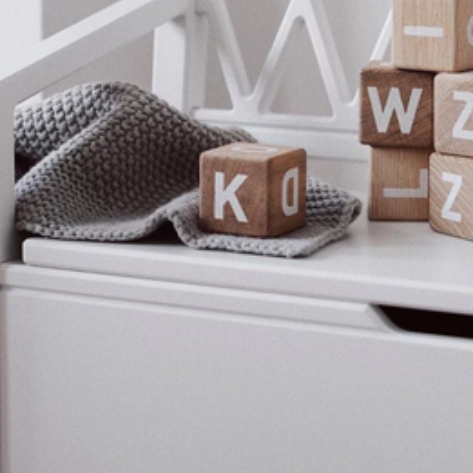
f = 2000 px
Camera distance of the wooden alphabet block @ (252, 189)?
roughly 1.103 meters
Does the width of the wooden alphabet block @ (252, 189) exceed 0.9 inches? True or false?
true
